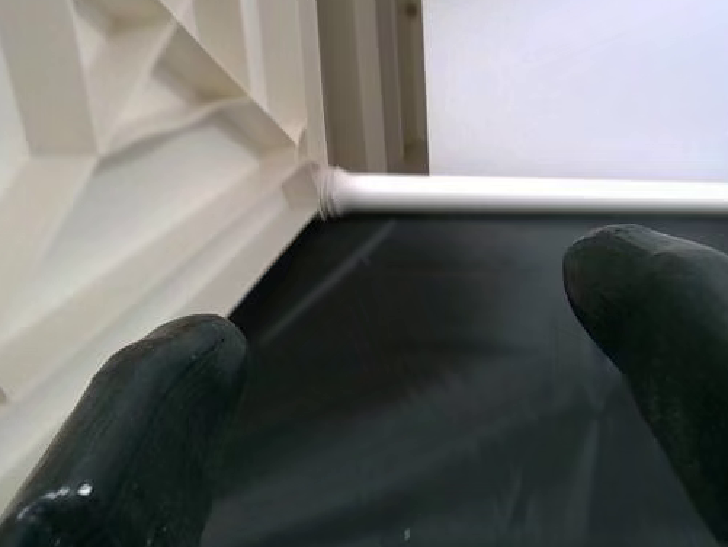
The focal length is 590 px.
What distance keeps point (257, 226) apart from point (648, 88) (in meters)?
0.370

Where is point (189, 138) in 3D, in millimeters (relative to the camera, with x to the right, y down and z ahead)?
(-100, -77, 334)

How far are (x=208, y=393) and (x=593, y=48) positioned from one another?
55.8 cm

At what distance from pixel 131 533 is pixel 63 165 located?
0.187 metres

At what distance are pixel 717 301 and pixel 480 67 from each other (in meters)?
0.556

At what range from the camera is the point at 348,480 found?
0.276 meters

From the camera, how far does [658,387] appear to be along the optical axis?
7.9cm

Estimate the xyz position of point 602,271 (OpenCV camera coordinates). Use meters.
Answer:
(0.037, 0.000, 0.092)

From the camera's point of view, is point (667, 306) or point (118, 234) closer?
point (667, 306)

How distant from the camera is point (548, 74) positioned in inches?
21.92

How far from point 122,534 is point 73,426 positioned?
0.042 feet

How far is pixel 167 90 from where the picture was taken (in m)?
0.302

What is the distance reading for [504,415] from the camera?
0.343 metres

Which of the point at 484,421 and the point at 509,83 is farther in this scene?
the point at 509,83

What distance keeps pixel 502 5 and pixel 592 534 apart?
0.470 metres

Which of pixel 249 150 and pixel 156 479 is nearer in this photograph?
pixel 156 479

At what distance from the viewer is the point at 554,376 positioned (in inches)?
15.56

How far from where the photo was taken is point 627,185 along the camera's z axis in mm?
539

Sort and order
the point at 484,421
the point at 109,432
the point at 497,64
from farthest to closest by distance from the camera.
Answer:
the point at 497,64 > the point at 484,421 > the point at 109,432

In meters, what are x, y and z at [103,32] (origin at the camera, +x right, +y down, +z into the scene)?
(-0.110, -0.102, 0.242)

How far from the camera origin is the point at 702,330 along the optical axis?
0.069 meters

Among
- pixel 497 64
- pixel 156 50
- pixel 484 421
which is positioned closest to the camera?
pixel 156 50

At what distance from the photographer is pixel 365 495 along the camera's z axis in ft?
0.880
